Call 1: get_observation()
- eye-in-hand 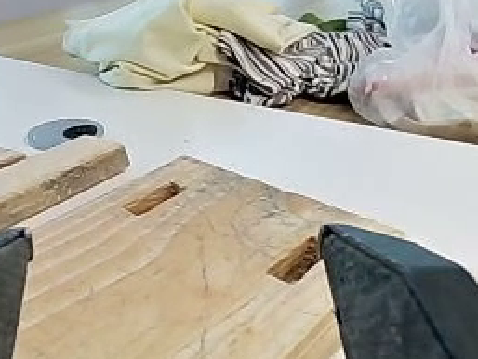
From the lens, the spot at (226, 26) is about 0.55 meters away.
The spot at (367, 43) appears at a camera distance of 0.63 meters.
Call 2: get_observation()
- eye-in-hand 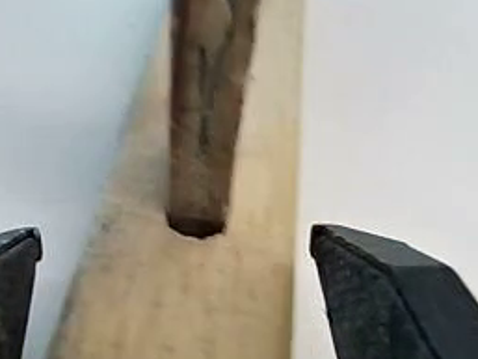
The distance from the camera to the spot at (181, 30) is 0.08 meters.
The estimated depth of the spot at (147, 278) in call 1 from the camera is 0.23 meters.
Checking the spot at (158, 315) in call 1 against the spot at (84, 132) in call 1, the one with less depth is the spot at (158, 315) in call 1.
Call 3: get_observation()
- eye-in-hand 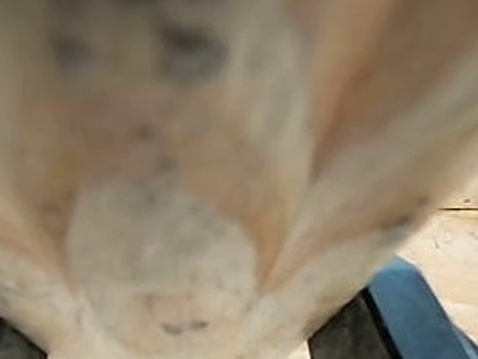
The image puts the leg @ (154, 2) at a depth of 0.04 meters.
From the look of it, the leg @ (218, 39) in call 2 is 0.08 meters from the camera.
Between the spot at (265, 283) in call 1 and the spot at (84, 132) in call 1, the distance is 0.27 meters.
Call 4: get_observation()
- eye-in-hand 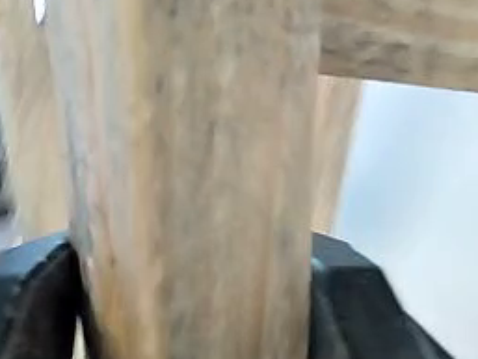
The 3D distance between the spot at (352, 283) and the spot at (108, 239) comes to 0.03 meters.
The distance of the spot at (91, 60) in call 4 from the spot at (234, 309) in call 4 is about 0.03 meters.
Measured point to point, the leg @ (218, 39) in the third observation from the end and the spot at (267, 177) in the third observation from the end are 0.04 meters apart.
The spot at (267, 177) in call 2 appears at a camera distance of 0.12 meters.
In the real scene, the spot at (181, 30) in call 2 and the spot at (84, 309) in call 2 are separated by 0.05 meters, point to point.
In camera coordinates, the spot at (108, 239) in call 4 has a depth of 0.07 meters.
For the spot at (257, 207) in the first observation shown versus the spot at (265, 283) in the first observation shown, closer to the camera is the spot at (265, 283) in the first observation shown.
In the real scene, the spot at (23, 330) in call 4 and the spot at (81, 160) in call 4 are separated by 0.02 meters, point to point.
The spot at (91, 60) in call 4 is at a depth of 0.07 meters.
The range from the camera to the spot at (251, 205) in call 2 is 0.11 meters.
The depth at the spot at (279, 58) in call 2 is 0.15 meters.
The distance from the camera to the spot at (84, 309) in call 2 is 0.09 meters.
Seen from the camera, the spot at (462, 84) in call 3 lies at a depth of 0.05 meters.
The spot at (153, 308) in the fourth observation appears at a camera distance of 0.06 meters.
